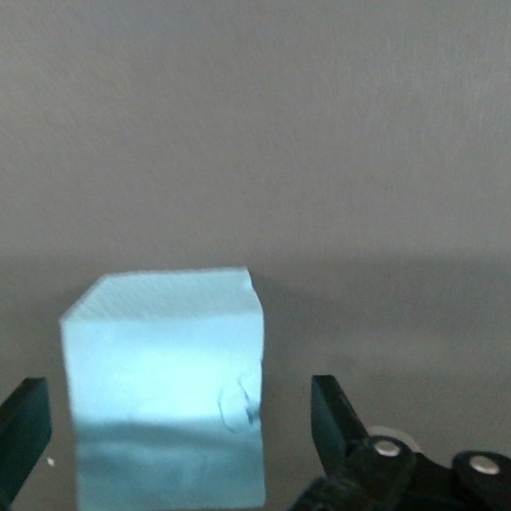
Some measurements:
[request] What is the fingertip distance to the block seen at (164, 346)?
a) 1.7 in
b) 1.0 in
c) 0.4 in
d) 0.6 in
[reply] a) 1.7 in
